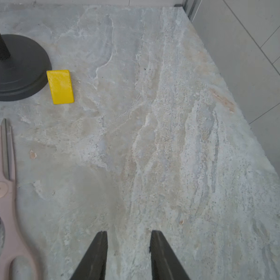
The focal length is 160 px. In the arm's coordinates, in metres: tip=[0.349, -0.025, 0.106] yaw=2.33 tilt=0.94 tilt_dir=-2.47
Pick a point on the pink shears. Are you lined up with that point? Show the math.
Pink shears: at (0, 194)
Spot straight below the gripper: (121, 232)
Offset right in the picture ≈ -0.135 m
Offset up in the picture ≈ 0.035 m
Picture right, in the arm's axes = (cos(yaw), sin(yaw)) = (cos(2.33), sin(2.33)) = (-0.688, 0.725)
Picture up, in the arm's axes = (-sin(yaw), cos(yaw)) = (-0.725, -0.688)
Move = offset right · picture right + offset up · picture up = -0.135 · (-0.688, 0.725) + 0.035 · (-0.725, -0.688) = (0.068, -0.122) m
Target = tip + move = (0.349, -0.025) + (0.068, -0.122) = (0.417, -0.147) m
Distance to move = √(0.068² + (-0.122)²) = 0.140 m
Lined up (within 0.02 m)? 0.140 ≥ 0.02, so no
